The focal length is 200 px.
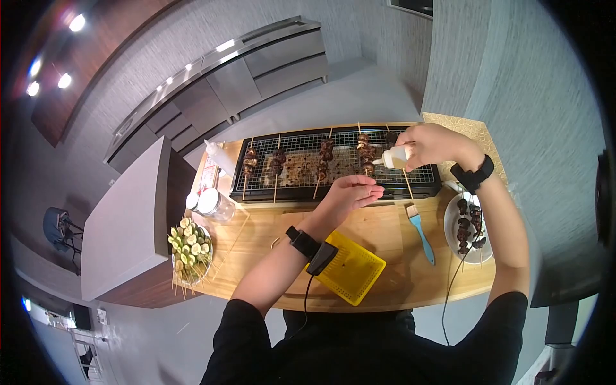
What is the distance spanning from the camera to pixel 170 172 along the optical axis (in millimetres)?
772

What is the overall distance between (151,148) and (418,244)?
1.198 meters

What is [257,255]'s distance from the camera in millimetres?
542

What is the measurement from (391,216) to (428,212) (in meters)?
0.116

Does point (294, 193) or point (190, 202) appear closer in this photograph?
point (294, 193)

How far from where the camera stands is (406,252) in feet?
1.445

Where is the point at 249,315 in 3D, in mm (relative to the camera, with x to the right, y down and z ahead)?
(-114, 219, 315)

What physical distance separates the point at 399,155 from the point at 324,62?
6.510 ft

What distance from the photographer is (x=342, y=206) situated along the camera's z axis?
0.398 meters

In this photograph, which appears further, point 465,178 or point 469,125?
point 469,125

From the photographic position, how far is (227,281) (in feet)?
1.720

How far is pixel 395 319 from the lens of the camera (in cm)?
46.3

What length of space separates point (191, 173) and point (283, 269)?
90.6 centimetres

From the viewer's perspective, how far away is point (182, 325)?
116.9cm

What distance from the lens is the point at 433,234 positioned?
17.82 inches

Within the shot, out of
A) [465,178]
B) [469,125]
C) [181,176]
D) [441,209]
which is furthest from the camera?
[181,176]

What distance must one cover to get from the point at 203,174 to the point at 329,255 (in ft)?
2.043

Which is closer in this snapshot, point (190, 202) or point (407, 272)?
point (407, 272)

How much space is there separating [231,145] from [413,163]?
695 mm

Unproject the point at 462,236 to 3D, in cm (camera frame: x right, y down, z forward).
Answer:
(38.8, 9.3, 38.6)

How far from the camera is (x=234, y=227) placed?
1.933 feet

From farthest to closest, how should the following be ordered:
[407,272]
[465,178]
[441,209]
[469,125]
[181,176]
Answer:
[181,176], [469,125], [441,209], [407,272], [465,178]

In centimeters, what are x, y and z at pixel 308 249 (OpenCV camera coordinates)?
(-0.4, 9.5, 37.3)
